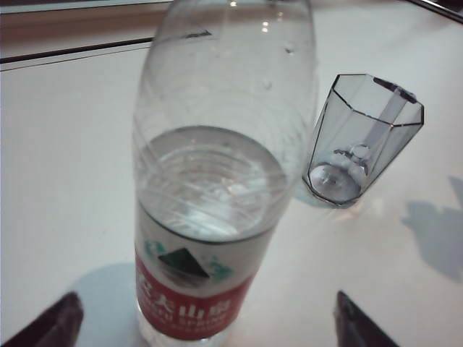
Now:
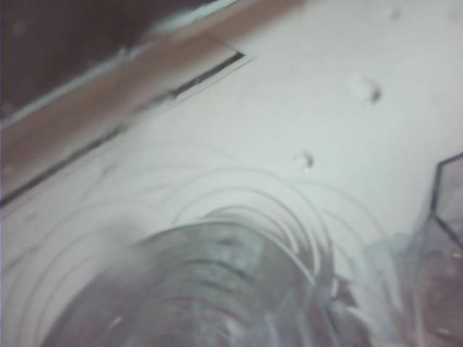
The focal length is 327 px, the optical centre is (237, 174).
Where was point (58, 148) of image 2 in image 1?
[38, 45]
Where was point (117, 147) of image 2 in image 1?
[96, 58]
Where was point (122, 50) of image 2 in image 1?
out of view
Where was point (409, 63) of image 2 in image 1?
[323, 74]
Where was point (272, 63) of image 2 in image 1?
[231, 45]
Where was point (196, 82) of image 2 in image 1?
[169, 39]
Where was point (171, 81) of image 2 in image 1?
[148, 32]
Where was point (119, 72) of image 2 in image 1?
[101, 12]
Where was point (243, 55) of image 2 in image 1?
[210, 34]
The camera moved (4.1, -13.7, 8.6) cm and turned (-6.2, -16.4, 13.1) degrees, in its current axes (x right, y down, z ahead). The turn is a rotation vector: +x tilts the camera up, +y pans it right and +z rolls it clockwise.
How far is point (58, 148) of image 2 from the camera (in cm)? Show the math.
Match in image 1: (38, 45)
Lens distortion: small
Corrected for the turn = (38, 45) rotated by (6.2, 16.4, -13.1) degrees = (120, 57)
Parallax in y = 57 - 148 = -91 px
Pixels from centre = 57 - 174 = -117 px
Depth = (focal length * move down - pixels from centre * move ahead) / parallax = (327 * (-13.7) - (-117) * 8.6) / (-91) = (-4479.9 - (-1006.2)) / (-91) = -3473.7 / (-91) = 38.2 cm
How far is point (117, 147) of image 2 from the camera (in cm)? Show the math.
Match in image 1: (96, 58)
Lens distortion: small
Corrected for the turn = (96, 58) rotated by (6.2, 16.4, -13.1) degrees = (169, 52)
Parallax in y = 52 - 147 = -95 px
Pixels from centre = 52 - 174 = -122 px
Depth = (focal length * move down - pixels from centre * move ahead) / parallax = (327 * (-13.7) - (-122) * 8.6) / (-95) = (-4479.9 - (-1049.2)) / (-95) = -3430.7 / (-95) = 36.1 cm
